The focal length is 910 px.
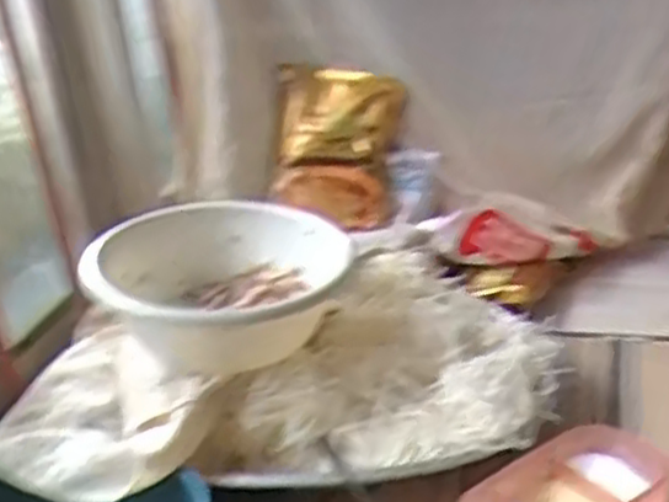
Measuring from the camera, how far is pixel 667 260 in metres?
1.179

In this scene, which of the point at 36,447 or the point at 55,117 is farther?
the point at 55,117

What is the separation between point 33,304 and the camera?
1055 millimetres

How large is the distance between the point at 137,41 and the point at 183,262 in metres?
0.385

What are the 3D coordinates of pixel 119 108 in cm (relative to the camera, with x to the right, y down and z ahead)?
(-28.6, -18.9, 120.7)

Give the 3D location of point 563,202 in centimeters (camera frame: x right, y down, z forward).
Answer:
(30.9, -6.6, 122.6)

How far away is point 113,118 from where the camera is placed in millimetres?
1214

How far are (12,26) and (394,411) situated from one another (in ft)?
1.926

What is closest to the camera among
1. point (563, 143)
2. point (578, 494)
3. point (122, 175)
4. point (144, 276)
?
point (578, 494)

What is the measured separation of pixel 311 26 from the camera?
136.0 centimetres

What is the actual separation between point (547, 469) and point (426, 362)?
15.0 cm

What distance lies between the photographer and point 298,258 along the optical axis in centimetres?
101.9

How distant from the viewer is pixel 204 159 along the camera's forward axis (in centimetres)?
135.4

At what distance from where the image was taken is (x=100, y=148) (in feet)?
4.016

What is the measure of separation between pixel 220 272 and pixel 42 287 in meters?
0.213

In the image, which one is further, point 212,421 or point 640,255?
point 640,255

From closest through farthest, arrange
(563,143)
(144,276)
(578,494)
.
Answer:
(578,494)
(144,276)
(563,143)

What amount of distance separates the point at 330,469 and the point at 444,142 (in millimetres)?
649

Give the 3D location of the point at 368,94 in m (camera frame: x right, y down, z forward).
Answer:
(0.046, -0.214, 1.237)

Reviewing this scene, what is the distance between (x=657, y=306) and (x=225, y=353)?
53.1 cm

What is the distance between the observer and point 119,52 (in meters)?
1.176

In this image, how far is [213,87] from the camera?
4.623 ft
